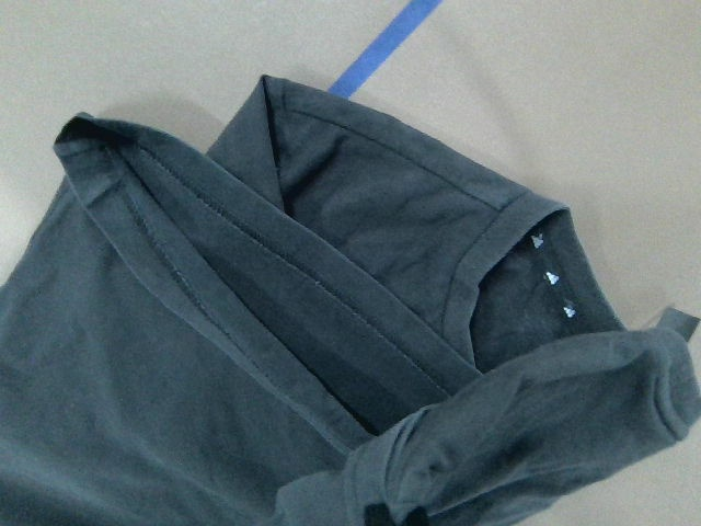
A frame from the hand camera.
<question>How far is the spot at pixel 217,244 from the spot at pixel 216,423 (cm)?</question>
<answer>10.6</answer>
<question>How far is the spot at pixel 159,321 from the spot at pixel 24,171 (cm)?</question>
<answer>10.8</answer>
<question>How far is the spot at pixel 467,255 from the spot at pixel 167,407 (cm)?</question>
<answer>18.9</answer>
